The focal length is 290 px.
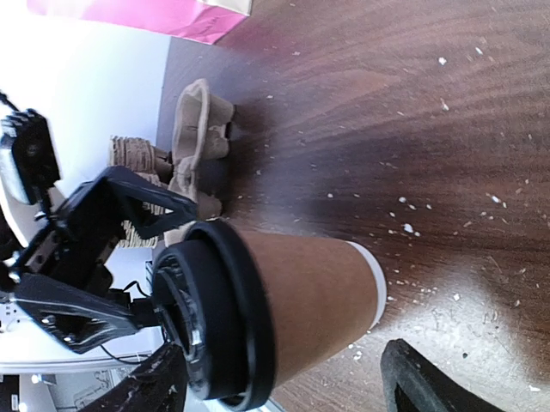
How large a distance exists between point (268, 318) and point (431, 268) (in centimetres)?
8.8

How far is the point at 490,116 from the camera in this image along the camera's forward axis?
0.106 m

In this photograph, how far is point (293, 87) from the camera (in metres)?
0.224

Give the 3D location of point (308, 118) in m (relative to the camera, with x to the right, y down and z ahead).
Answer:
(0.022, -0.063, 0.209)

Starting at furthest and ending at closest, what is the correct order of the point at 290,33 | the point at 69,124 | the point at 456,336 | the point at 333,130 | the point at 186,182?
the point at 69,124 → the point at 186,182 → the point at 290,33 → the point at 333,130 → the point at 456,336

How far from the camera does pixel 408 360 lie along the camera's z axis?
0.073m

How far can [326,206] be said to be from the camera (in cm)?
19.4

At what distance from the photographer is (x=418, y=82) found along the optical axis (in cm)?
13.6

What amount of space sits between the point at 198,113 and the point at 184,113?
1.7 cm

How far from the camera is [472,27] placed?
0.348 feet

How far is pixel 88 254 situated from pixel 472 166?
0.248 meters

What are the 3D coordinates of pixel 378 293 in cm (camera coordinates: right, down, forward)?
(5.4, 4.9, 14.9)

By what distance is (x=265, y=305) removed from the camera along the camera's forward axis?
0.322ft

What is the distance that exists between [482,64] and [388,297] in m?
0.133

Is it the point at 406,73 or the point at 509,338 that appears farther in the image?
the point at 406,73

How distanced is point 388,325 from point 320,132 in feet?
0.440

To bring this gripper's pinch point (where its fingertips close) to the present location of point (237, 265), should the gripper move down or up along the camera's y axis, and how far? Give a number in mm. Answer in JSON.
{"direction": "up", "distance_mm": 33}

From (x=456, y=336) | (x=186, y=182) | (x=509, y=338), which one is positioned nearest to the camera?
(x=509, y=338)

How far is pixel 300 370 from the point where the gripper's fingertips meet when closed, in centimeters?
2.6

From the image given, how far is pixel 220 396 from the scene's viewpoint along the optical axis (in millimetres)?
97

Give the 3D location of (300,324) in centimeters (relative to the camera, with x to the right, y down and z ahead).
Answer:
(0.8, 4.7, 10.6)

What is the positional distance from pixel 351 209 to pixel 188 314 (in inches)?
4.55

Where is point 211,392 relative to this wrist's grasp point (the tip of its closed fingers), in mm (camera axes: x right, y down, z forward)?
(-27, 17, 0)

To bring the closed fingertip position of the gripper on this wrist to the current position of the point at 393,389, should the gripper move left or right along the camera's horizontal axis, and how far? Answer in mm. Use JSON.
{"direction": "right", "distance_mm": 37}

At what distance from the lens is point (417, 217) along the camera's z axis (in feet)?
0.456

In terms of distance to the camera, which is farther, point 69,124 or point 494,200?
point 69,124

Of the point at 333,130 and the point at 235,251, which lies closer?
the point at 235,251
